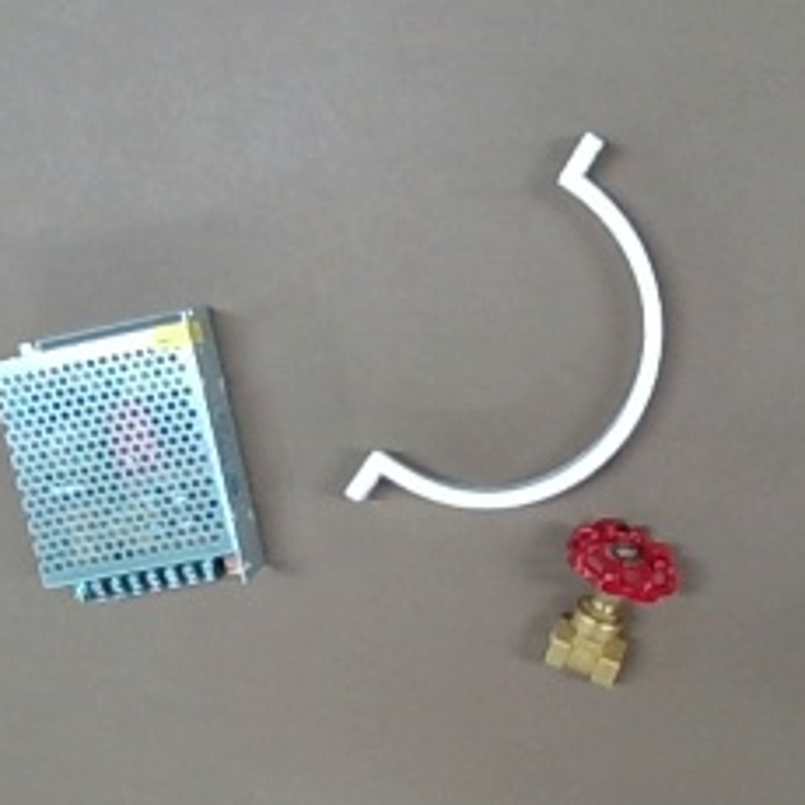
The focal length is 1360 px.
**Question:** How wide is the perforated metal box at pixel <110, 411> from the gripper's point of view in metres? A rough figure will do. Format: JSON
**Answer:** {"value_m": 0.11}

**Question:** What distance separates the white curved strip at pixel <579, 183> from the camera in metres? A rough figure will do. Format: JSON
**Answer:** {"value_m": 0.60}

